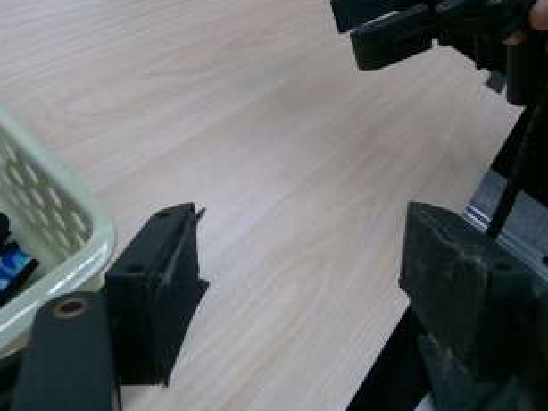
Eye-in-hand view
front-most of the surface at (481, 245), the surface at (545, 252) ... the surface at (481, 245)
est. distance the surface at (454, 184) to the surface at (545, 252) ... 1.198 meters
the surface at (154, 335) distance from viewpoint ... 0.070 meters
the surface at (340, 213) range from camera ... 0.282 meters
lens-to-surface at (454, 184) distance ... 0.335 meters
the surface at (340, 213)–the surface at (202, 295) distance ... 0.117 meters
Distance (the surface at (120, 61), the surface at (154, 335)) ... 0.295 meters
